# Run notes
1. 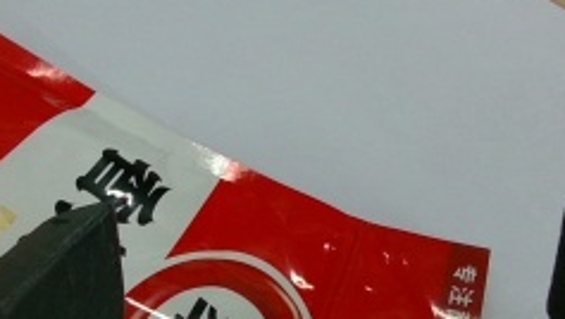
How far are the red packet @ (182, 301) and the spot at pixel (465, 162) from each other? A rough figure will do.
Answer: Looks like 6 inches.
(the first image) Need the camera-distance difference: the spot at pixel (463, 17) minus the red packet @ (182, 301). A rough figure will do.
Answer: By about 7 inches.
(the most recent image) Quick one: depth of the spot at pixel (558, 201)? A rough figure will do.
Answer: Looks like 9 inches.
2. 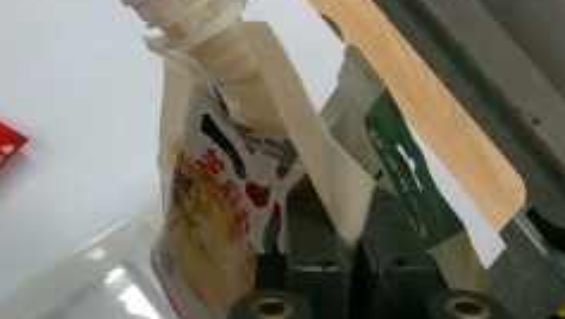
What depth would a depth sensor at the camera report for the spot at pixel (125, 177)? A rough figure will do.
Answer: Looks like 14 inches.
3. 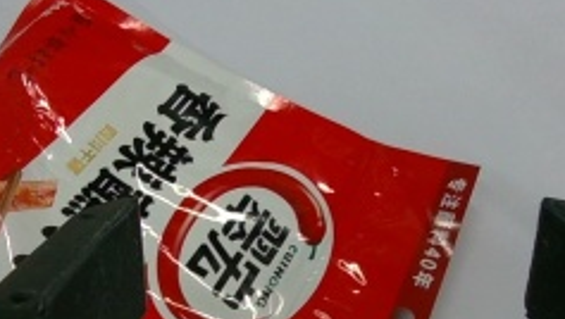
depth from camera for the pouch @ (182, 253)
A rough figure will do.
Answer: Roughly 8 inches.
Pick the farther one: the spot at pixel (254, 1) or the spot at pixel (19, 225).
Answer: I'd go with the spot at pixel (254, 1).
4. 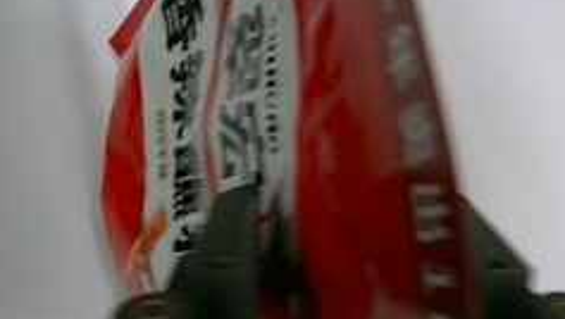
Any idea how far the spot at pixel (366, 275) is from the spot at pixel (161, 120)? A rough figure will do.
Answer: That's roughly 5 inches.
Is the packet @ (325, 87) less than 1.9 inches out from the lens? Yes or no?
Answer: no
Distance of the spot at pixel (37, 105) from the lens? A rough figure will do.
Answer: Roughly 10 inches.
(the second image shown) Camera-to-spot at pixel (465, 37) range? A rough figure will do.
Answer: Roughly 59 inches.
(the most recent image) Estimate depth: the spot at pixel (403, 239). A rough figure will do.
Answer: I'd estimate 3 inches.
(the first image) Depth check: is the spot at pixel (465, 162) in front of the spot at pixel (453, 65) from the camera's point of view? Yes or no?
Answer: yes
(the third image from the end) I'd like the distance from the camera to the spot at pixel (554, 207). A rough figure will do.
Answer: 53 inches from the camera.
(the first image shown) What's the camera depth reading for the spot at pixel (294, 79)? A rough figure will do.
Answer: It's 10 inches away.
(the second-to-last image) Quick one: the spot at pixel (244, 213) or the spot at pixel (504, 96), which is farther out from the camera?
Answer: The spot at pixel (504, 96) sits farther back.
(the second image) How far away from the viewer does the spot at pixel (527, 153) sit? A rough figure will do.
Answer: Looks like 54 inches.
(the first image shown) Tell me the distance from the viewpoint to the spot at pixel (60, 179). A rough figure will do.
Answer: I'd say 7 inches.
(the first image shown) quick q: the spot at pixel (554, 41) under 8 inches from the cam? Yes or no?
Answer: no
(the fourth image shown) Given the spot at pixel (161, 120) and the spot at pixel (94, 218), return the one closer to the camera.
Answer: The spot at pixel (161, 120) is nearer the lens.
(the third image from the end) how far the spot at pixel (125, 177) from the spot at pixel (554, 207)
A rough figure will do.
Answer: Estimated: 51 inches.
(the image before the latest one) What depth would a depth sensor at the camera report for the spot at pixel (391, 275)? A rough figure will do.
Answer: 8 inches.
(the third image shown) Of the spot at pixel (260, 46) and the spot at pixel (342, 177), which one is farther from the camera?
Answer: the spot at pixel (260, 46)
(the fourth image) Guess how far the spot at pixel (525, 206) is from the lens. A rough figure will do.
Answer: Roughly 12 inches from the viewpoint.
